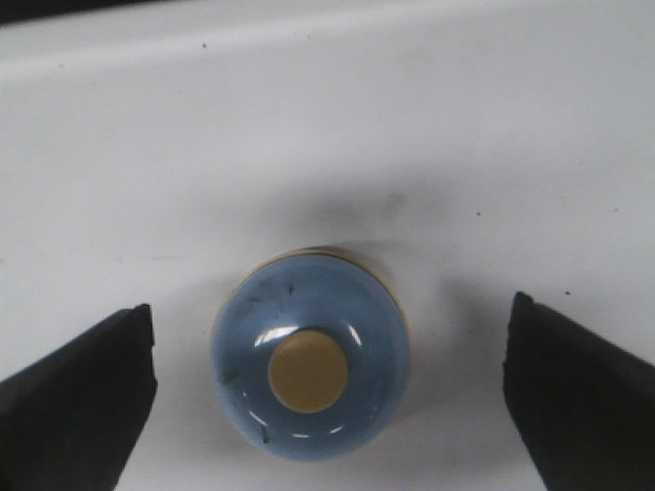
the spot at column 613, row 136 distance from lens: 7.1 in.
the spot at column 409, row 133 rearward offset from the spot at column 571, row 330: 3.7 in.
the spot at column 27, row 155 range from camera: 7.0 in.
